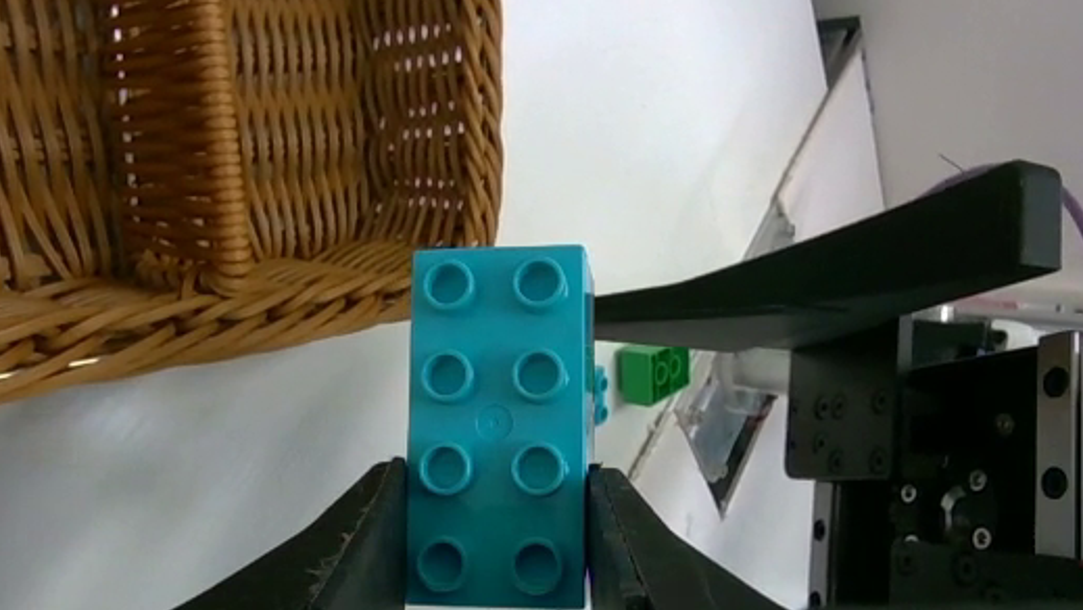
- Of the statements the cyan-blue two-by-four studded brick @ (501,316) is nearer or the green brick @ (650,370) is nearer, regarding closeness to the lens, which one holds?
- the cyan-blue two-by-four studded brick is nearer
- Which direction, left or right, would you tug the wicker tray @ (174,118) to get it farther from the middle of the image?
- left
